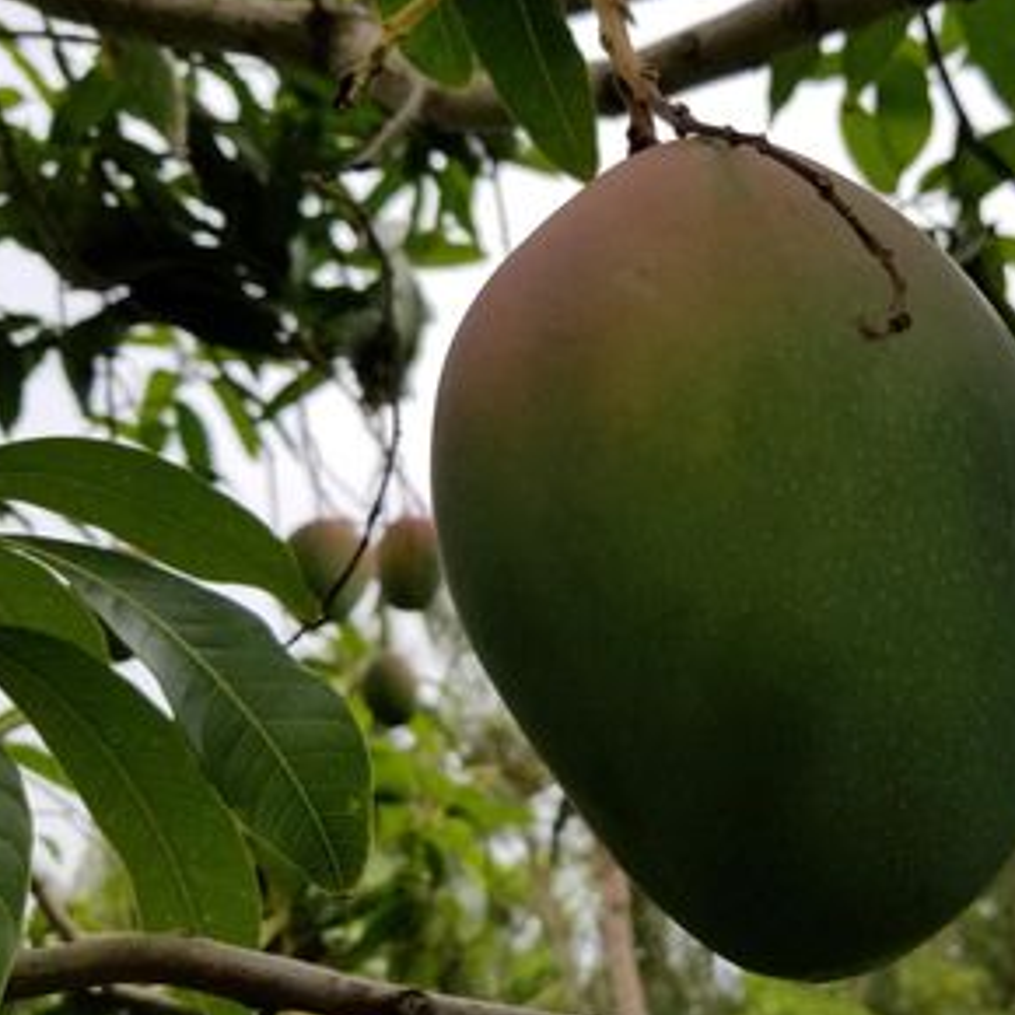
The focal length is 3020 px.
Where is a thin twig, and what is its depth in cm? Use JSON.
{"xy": [390, 400], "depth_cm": 77.5}
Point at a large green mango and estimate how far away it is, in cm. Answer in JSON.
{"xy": [764, 554], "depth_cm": 44.5}
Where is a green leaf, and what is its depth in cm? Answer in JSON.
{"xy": [134, 792], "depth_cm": 55.5}
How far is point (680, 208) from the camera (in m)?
0.484
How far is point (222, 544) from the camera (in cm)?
58.7
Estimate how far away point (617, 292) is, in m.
0.475
